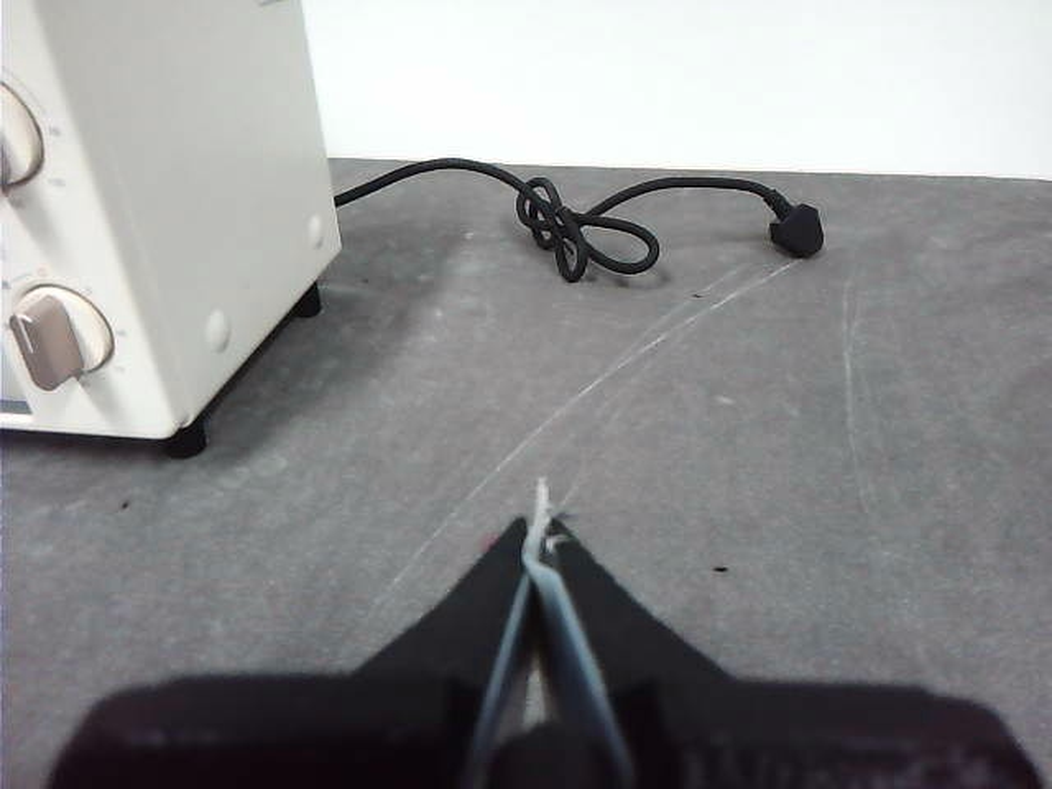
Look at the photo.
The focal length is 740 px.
**Question:** Does the plug stretch wider than 80 millimetres?
[a] Yes
[b] No
**Answer:** b

**Question:** Give the depth of the plug relative to the camera.
[a] 163 millimetres
[b] 526 millimetres
[c] 945 millimetres
[d] 292 millimetres
**Answer:** b

